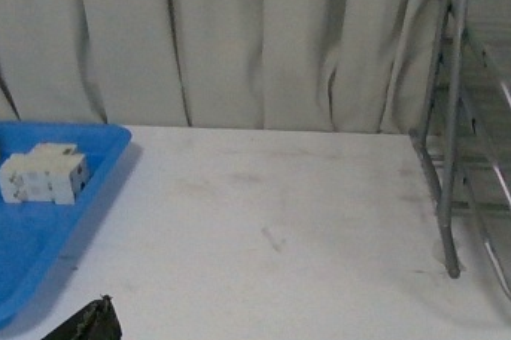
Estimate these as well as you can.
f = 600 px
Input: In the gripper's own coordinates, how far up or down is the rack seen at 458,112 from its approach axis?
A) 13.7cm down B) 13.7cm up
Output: A) 13.7cm down
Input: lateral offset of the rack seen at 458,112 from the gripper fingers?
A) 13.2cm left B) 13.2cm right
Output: B) 13.2cm right
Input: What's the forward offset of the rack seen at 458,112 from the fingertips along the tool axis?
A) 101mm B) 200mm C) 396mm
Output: C) 396mm
